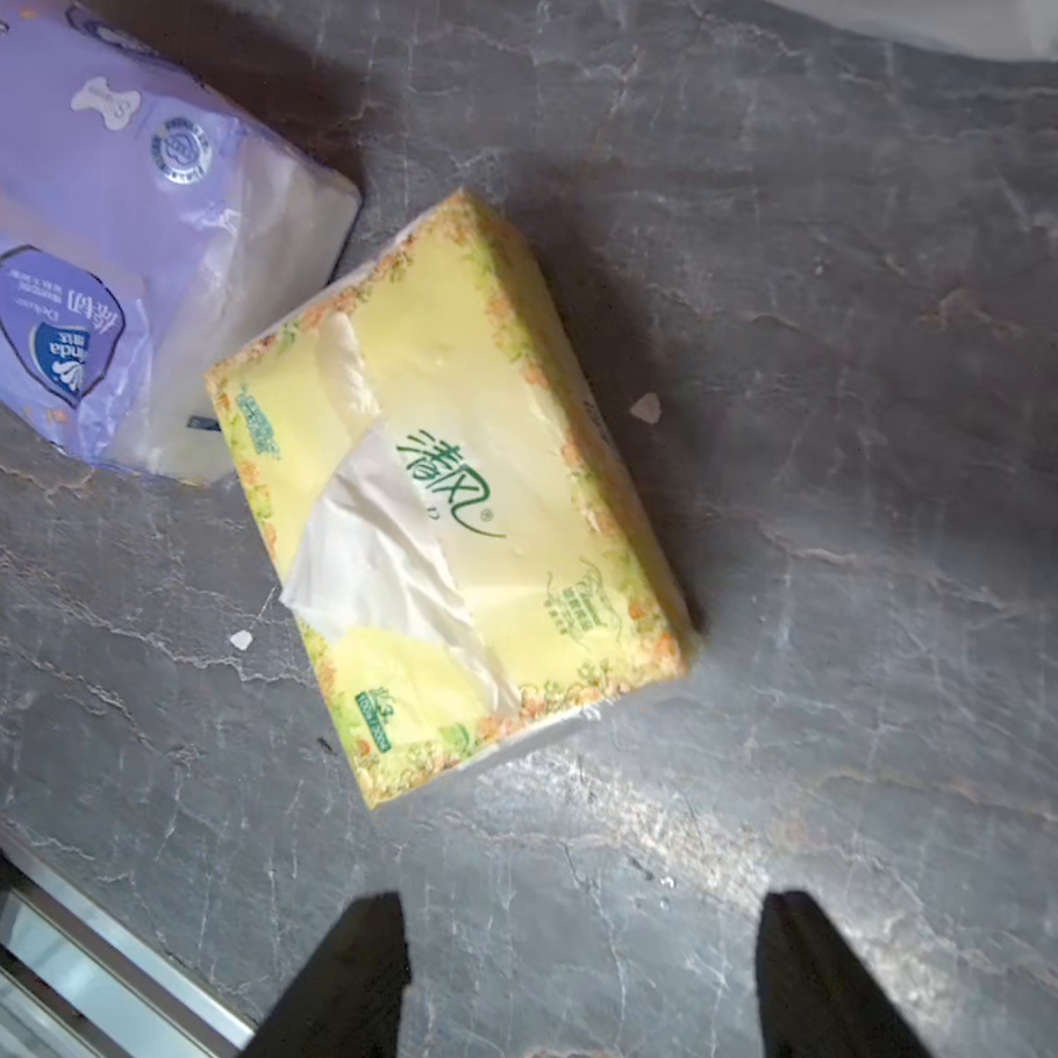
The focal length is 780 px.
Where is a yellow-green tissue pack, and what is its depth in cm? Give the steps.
Pixel: (479, 586)
Edges: (344, 279), (535, 728)
Size in pixels = √((535 - 344)² + (728 - 279)²) = 488 px
True size ≈ 11.3 cm
Depth = focal length · true size / size in pixels = 780 · 11.3 / 488 = 18.1 cm
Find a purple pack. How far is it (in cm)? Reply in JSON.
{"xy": [84, 223], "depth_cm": 21.0}
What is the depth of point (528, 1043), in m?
0.240
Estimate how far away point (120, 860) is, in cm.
28.8
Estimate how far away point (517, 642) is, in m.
0.187
